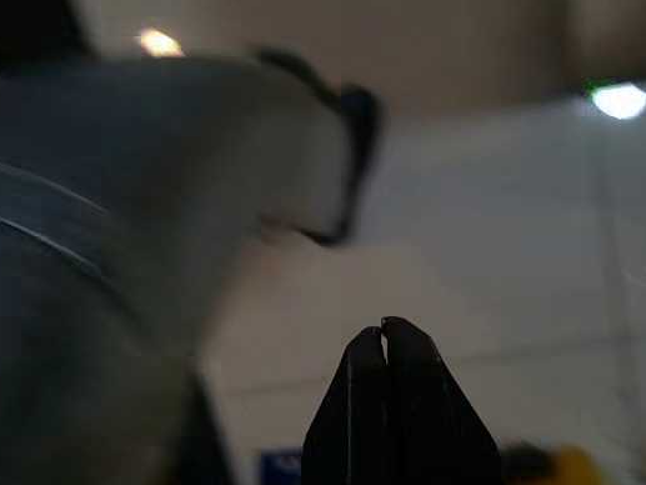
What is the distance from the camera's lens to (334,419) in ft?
0.25

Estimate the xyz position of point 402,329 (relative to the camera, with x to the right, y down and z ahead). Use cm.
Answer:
(1.5, 1.7, 9.6)

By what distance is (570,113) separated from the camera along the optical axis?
0.58 m

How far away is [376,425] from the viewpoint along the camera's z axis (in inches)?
2.94

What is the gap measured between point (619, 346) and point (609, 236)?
14.1 cm

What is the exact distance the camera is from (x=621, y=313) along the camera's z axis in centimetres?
60.8

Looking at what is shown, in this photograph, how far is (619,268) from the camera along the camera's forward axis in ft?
1.97

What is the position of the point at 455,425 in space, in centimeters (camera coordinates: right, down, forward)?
(1.9, 2.7, 7.3)

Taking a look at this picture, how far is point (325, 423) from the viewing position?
0.253 feet

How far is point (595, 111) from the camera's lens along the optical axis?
0.57 metres

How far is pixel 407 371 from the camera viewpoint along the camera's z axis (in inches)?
3.28

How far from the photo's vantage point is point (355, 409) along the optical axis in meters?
0.08

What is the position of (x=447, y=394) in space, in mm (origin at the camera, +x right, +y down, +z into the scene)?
(20, 24, 78)
